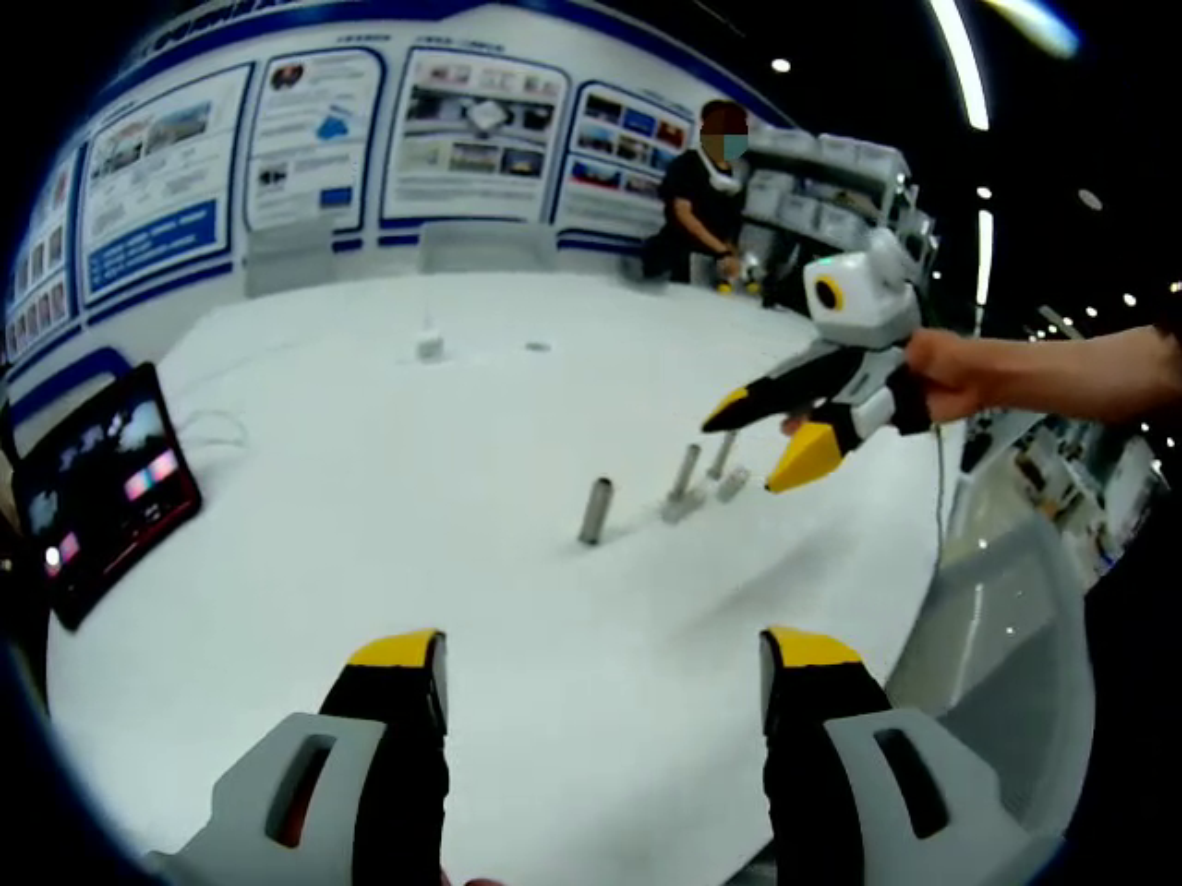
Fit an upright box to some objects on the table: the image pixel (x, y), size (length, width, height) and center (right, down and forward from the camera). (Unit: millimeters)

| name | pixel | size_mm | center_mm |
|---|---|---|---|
| metal cylinder | [591, 526] | [16, 6, 55] | [3, 52, 269] |

